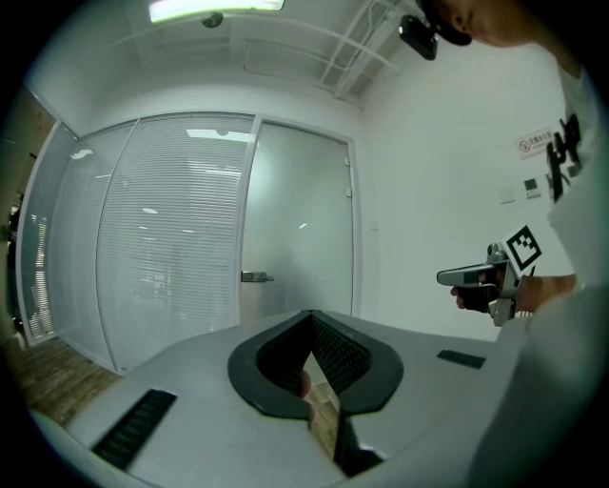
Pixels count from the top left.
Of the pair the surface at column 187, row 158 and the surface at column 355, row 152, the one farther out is the surface at column 355, row 152.
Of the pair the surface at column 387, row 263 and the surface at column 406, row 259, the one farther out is the surface at column 387, row 263.
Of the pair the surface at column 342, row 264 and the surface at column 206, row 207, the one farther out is the surface at column 342, row 264.
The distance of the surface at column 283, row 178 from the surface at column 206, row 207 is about 0.579m.
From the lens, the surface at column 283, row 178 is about 1.032m away.
